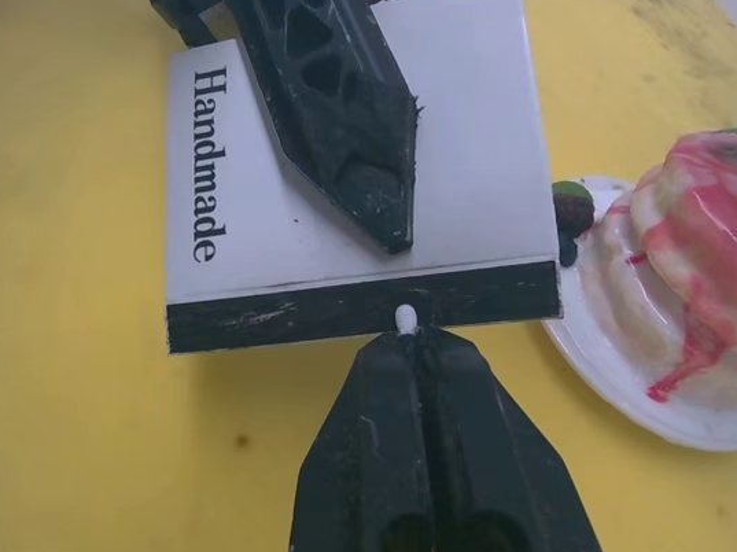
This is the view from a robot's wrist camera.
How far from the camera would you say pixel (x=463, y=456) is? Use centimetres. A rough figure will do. 6 centimetres.
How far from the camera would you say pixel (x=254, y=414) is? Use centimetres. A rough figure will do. 15 centimetres.
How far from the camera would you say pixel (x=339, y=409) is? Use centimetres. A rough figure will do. 8 centimetres.
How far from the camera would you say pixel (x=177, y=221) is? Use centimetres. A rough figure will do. 12 centimetres.
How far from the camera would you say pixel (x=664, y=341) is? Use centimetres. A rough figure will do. 18 centimetres.
